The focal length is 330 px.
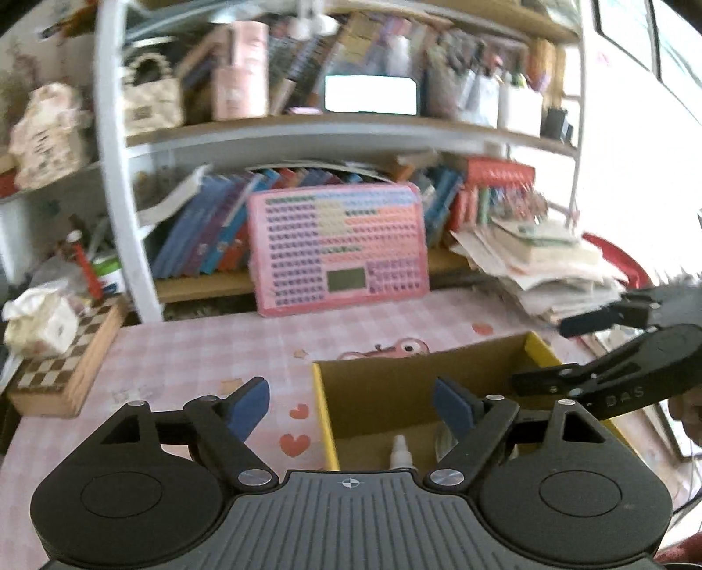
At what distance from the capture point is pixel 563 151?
23.15 inches

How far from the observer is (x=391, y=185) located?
0.580m

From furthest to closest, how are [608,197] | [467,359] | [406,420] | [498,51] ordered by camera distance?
[608,197]
[498,51]
[406,420]
[467,359]

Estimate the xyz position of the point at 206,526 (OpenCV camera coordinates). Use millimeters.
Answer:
(-25, 39, 43)

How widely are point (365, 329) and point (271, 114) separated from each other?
404 mm

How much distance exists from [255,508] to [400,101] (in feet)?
1.905

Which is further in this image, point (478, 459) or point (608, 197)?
point (608, 197)

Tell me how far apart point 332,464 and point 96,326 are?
1.599ft

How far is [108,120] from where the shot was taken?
1.114ft

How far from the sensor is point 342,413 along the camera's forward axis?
0.319 metres

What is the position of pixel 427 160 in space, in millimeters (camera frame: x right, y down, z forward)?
(166, -315, 664)

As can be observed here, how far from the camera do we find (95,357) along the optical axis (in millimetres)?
403

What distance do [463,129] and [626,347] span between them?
0.500 meters

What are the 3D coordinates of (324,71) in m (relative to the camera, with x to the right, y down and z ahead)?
(-0.049, -0.410, 0.473)

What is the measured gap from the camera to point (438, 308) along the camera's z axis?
1.927 ft

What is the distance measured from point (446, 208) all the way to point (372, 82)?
31.5 centimetres

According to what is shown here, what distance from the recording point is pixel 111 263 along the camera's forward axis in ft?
1.721

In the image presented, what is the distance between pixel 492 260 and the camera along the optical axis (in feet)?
1.815

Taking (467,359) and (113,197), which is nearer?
(467,359)

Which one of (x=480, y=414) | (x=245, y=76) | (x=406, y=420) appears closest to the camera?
(x=480, y=414)

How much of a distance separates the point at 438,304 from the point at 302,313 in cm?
25.1

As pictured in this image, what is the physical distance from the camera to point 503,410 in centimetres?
8.8

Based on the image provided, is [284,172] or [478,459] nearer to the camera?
[478,459]
